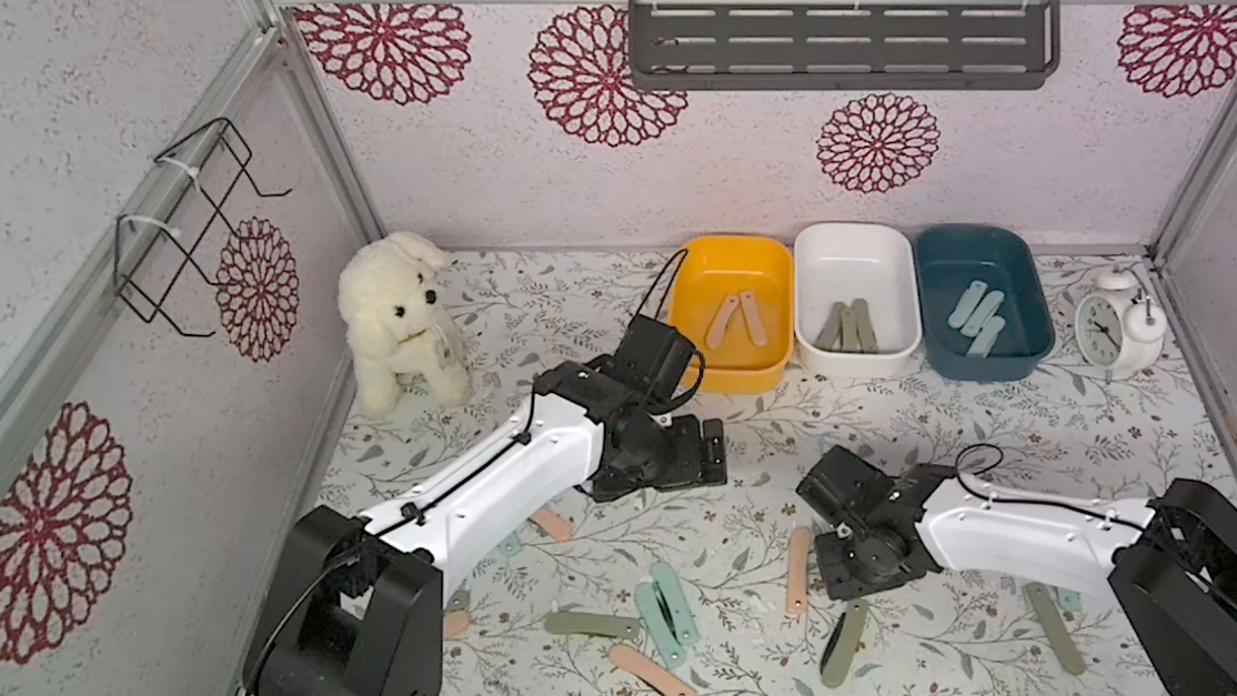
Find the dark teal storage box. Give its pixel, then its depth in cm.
(952, 260), 119.1 cm
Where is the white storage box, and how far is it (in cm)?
(842, 261), 121.7 cm
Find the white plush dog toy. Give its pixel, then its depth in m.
(395, 322), 0.930 m
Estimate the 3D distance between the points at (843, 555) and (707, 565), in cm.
18.1
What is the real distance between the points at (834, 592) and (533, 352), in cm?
53.6
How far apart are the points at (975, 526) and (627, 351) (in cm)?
31.5
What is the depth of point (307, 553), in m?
0.46
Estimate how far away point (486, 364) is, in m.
1.11
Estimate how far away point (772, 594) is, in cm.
90.9
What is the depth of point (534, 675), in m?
0.85
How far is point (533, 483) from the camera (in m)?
0.56
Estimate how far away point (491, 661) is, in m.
0.86
